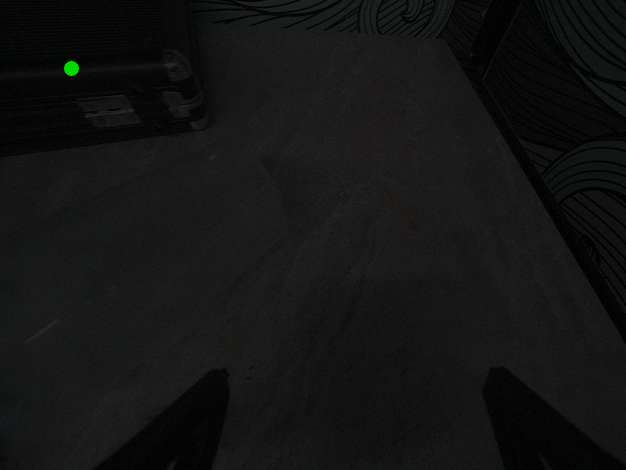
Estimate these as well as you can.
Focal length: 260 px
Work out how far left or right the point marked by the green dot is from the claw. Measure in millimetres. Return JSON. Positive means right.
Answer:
{"right_mm": -205}
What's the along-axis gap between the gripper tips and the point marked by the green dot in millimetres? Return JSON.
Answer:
{"estimate_mm": 156}
